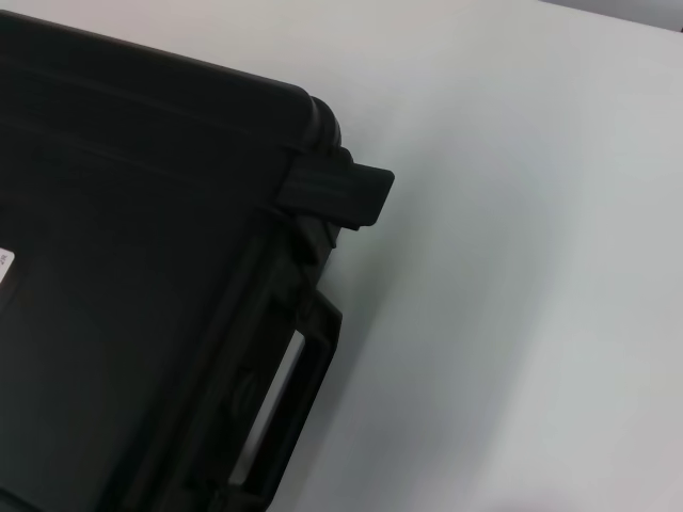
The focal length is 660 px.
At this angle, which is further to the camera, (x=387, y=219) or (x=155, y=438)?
(x=387, y=219)

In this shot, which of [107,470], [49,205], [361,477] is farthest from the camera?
[361,477]

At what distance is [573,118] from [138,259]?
266 mm

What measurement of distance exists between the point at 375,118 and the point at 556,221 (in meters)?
0.124

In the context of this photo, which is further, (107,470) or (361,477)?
(361,477)

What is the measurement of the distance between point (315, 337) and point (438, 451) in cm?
9.0

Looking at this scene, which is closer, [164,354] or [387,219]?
[164,354]

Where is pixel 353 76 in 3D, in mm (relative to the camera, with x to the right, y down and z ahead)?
(19, -111, 424)

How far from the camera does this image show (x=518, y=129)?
0.396 meters

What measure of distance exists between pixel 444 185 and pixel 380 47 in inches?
4.14

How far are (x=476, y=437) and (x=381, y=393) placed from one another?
5.5 centimetres

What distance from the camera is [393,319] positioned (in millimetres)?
373

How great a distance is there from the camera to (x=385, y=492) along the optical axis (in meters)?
0.350

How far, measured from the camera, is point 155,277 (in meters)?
0.278

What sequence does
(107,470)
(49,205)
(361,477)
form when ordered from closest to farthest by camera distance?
(107,470) → (49,205) → (361,477)

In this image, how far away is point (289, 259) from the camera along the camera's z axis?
0.989ft

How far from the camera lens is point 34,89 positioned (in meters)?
0.320

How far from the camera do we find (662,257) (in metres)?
0.369

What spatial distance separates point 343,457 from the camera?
0.357 m

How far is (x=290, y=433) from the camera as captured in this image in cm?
34.1

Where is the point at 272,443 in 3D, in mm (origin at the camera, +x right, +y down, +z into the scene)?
(-26, 99, 340)

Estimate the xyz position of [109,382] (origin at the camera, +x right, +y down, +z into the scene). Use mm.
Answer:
(-86, 53, 266)

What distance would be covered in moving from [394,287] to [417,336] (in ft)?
0.101
